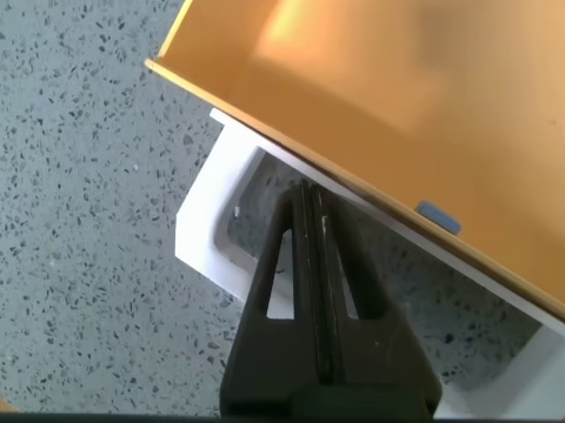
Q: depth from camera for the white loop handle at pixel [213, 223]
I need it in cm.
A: 14.8 cm
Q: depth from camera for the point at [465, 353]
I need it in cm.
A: 16.0 cm
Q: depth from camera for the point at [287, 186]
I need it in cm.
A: 16.6 cm
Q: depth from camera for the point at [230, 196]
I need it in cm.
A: 14.8 cm
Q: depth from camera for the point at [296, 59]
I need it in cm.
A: 15.4 cm
